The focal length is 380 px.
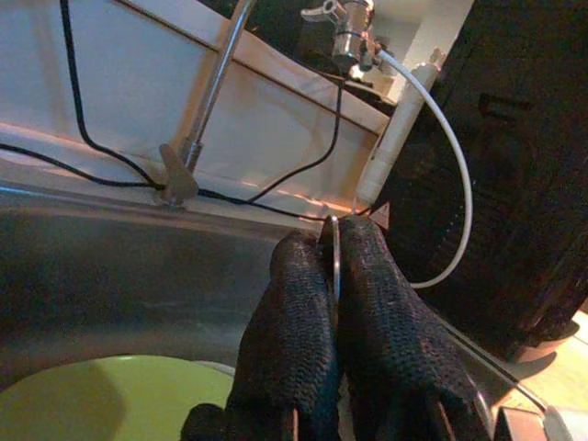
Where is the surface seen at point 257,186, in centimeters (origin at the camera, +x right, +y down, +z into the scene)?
(-6.5, -6.2, 60.3)

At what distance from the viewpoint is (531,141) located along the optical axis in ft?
1.442

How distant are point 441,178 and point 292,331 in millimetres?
511

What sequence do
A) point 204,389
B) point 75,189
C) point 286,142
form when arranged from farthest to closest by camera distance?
point 286,142 → point 75,189 → point 204,389

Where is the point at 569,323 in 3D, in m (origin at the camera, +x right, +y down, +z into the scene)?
(0.352, 0.127, 0.477)

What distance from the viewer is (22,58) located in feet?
1.166

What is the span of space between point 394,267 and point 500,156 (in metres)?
0.467

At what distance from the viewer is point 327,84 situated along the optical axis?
560 mm

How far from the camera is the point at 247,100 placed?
51.8cm

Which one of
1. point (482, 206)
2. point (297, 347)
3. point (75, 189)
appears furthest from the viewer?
point (482, 206)

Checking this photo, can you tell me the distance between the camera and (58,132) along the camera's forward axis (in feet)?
1.335

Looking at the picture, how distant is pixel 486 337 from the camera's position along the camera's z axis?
1.563 feet

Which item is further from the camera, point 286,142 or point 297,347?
point 286,142

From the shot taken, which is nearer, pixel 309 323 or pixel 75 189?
pixel 309 323

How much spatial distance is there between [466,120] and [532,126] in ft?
0.275

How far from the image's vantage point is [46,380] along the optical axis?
316mm

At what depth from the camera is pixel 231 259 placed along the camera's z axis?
20.08 inches

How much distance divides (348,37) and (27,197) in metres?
0.325

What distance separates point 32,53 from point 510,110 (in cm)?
53.9

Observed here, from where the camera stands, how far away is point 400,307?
0.064m

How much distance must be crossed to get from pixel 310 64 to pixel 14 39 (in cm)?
36.4

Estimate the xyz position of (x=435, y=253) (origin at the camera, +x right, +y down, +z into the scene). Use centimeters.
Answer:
(19.3, 3.9, 52.0)

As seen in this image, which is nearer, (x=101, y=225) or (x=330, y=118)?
(x=101, y=225)
